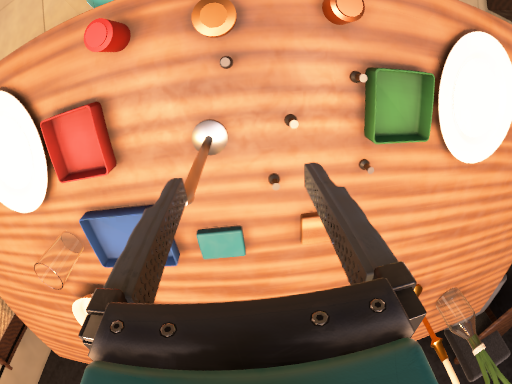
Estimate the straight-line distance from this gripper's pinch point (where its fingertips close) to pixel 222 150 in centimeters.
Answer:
20.9

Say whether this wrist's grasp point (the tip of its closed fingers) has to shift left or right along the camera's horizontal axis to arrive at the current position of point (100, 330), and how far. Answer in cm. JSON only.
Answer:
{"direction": "left", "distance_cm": 3.4}

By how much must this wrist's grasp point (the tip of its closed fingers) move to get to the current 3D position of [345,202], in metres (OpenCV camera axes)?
(0.050, 0.012, -0.053)

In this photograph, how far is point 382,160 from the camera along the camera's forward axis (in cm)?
38.6

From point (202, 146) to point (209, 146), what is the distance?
0.49 inches

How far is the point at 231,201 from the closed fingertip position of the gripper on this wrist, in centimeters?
24.3

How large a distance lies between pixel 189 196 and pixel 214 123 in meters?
0.17

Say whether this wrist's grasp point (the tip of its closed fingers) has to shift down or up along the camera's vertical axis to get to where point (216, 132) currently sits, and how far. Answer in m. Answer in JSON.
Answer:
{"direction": "up", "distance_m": 0.075}

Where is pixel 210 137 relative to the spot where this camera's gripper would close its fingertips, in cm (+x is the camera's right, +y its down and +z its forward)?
(-5.4, -6.7, 16.6)

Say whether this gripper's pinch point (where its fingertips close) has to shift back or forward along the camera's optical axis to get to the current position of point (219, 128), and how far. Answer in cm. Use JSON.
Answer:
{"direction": "forward", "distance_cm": 17.2}

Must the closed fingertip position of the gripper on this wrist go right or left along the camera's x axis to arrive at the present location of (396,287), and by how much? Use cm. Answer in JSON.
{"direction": "right", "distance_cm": 5.2}

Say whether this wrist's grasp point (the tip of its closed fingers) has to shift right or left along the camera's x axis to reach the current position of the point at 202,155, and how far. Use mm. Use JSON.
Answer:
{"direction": "left", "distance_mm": 51}

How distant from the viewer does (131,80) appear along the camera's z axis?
30.5 centimetres

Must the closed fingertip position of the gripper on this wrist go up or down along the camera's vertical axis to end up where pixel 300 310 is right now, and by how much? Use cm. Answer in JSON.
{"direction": "down", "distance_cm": 3.6}

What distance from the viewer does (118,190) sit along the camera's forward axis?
15.22 inches

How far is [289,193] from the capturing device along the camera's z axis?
1.334 ft

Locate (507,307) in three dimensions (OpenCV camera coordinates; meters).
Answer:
(2.820, 1.295, 1.606)

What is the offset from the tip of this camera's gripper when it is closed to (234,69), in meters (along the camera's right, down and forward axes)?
(-0.021, -0.157, 0.143)

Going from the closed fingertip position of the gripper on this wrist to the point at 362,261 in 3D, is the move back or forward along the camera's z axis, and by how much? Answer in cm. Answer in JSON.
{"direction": "back", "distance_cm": 8.6}
